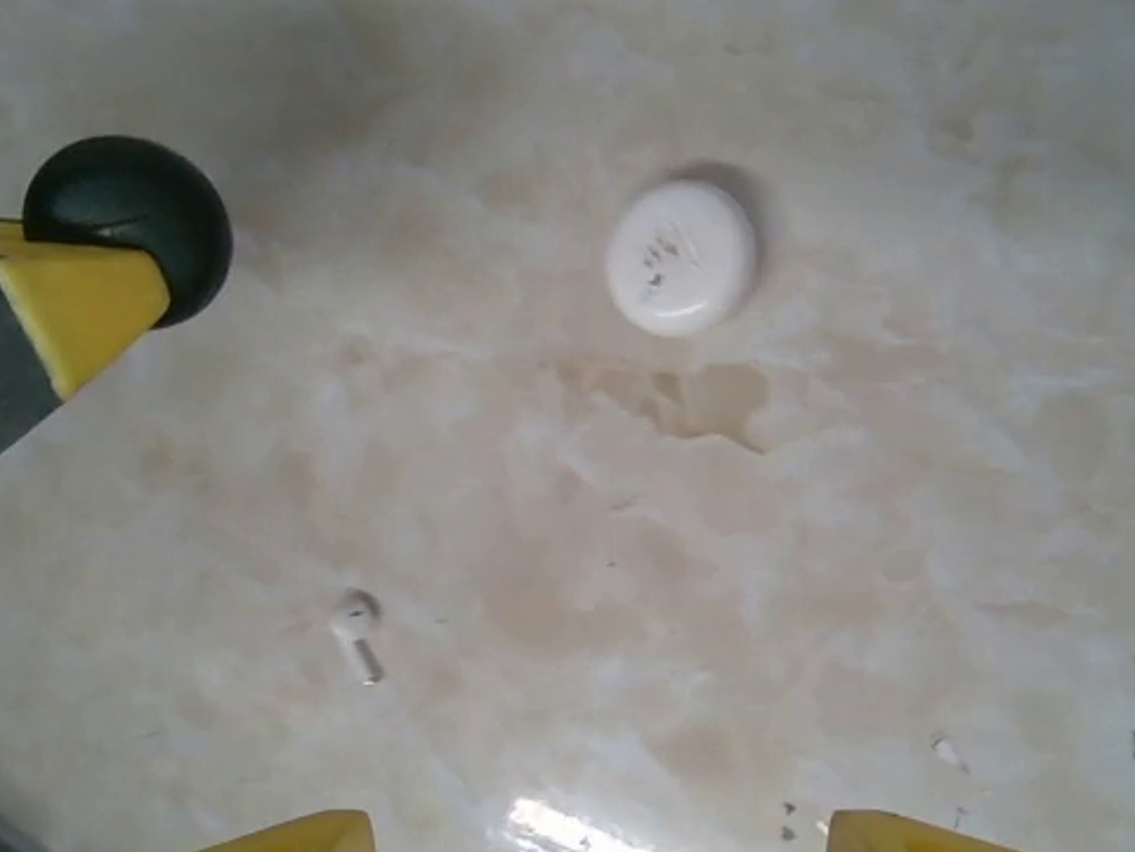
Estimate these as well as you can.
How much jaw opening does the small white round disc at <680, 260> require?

About 4.8 cm across.

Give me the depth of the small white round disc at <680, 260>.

The small white round disc at <680, 260> sits about 28.7 cm away.

